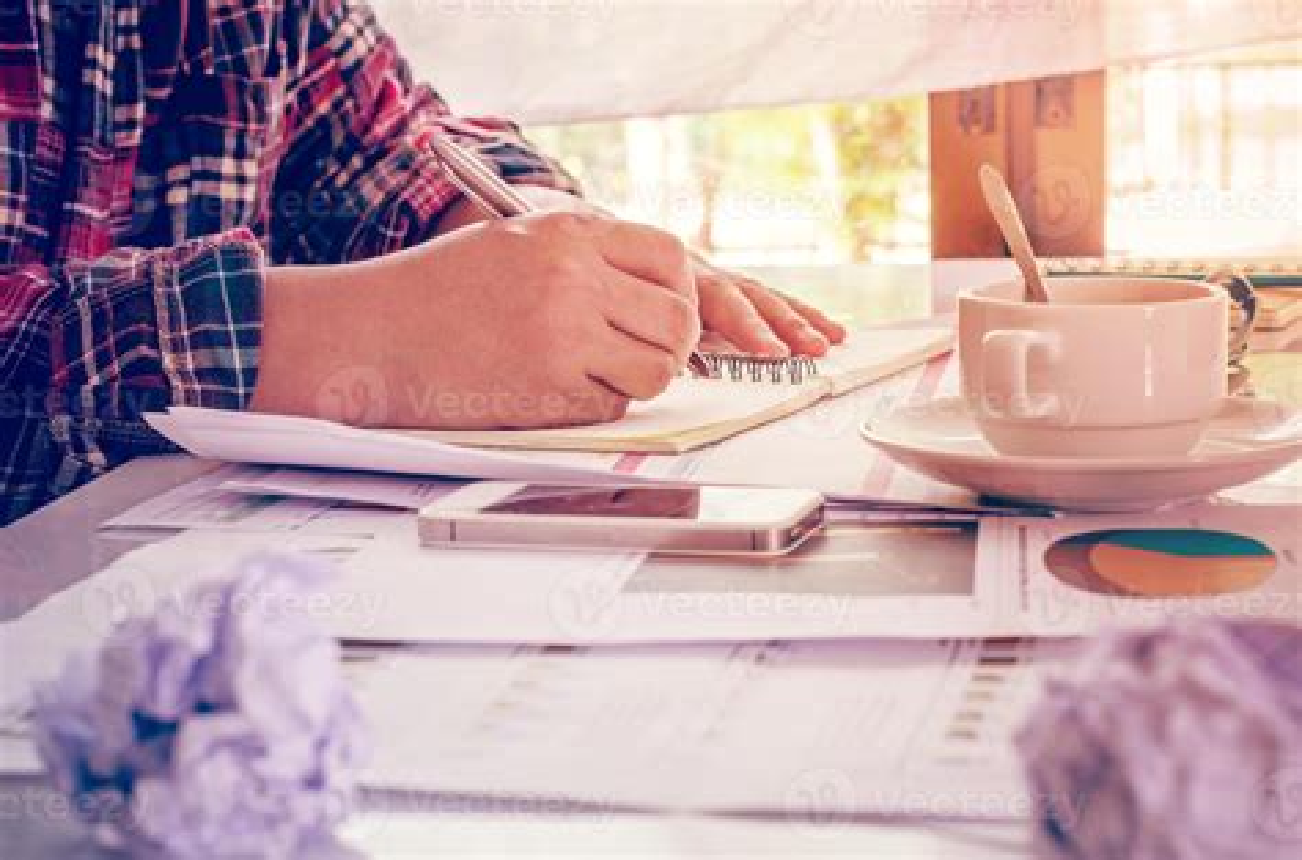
the smartphone maximum length: 116 mm
estimated depth of the smartphone: 776 mm
breadth of the crumpled paper ball at (210, 721): 67 mm
which farther the spiral notebook at (729, 399) vs the white coffee cup: the spiral notebook
the pen z-depth: 988 mm
